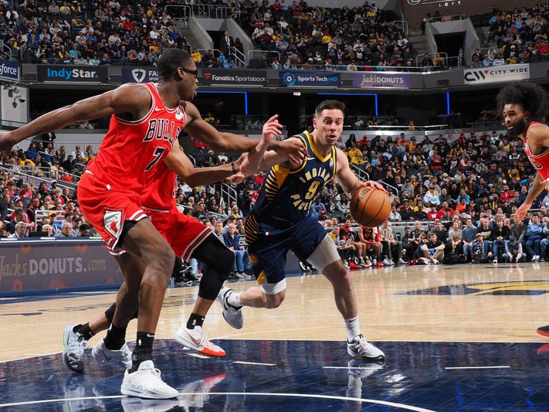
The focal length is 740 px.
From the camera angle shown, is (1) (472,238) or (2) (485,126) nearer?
(1) (472,238)

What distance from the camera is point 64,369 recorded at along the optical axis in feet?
17.7

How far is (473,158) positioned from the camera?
31.7 m

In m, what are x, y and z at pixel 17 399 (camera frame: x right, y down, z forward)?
(-1.50, 1.12, 4.33)

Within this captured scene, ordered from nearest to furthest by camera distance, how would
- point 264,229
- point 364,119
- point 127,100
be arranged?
1. point 127,100
2. point 264,229
3. point 364,119

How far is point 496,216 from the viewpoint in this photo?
70.7 feet

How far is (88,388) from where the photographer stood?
4653 millimetres

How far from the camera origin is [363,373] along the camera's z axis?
16.0 ft

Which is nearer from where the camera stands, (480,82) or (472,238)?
(472,238)

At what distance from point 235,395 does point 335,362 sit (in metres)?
1.22

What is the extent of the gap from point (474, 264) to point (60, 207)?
36.4 ft

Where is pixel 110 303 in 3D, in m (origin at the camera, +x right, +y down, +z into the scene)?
(-2.40, 1.43, 10.91)

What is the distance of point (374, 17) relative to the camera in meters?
39.7

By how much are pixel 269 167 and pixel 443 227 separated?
716 inches

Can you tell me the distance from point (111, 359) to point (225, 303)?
1.19 m

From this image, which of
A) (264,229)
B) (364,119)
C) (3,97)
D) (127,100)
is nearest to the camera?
(127,100)

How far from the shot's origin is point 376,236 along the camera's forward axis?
71.0 ft

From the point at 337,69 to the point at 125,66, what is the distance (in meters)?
10.2

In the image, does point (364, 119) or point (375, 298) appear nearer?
point (375, 298)

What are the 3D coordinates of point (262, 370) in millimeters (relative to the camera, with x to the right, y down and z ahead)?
(-79, 1129, 5094)

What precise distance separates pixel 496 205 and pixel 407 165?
641 centimetres

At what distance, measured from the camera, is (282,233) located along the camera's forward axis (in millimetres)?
5847

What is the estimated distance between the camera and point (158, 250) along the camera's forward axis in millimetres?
4524
